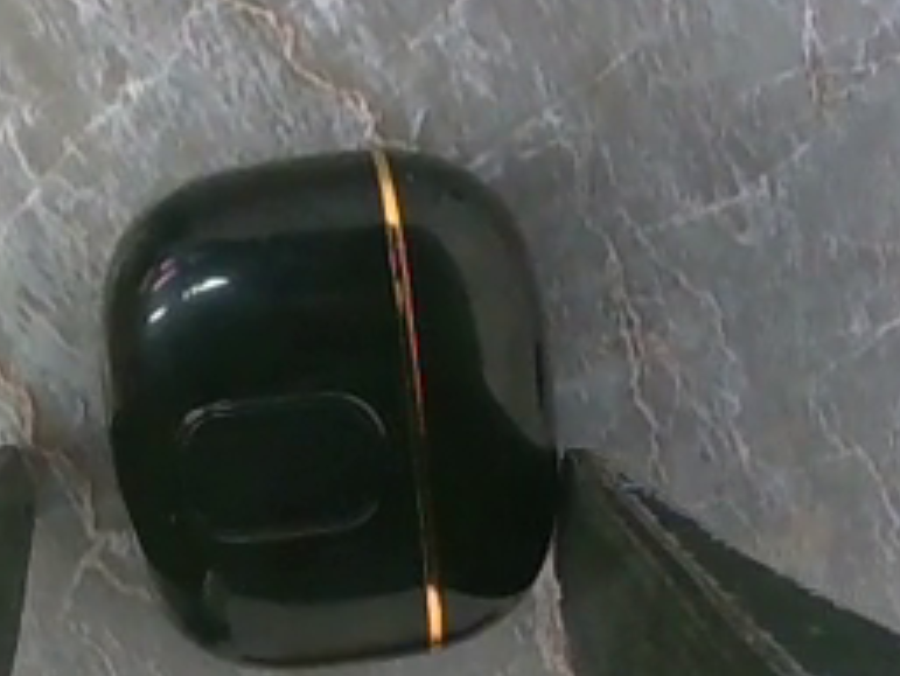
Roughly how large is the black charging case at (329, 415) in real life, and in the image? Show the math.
Physical size ≈ 5.0 cm
Opposite edges: (300, 162), (358, 656)
Size in pixels = √((358 - 300)² + (656 - 162)²) = 497 px
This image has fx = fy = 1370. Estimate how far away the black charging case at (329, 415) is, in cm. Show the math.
Distance = focal length × physical size / size in pixels = 1370 × 5.0 / 497 = 13.8 cm
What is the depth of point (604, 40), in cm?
14.5
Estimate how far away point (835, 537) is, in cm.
16.3
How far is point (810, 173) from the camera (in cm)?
15.1
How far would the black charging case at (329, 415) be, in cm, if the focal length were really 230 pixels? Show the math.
Distance = focal length × physical size / size in pixels = 230 × 5.0 / 497 = 2.3 cm
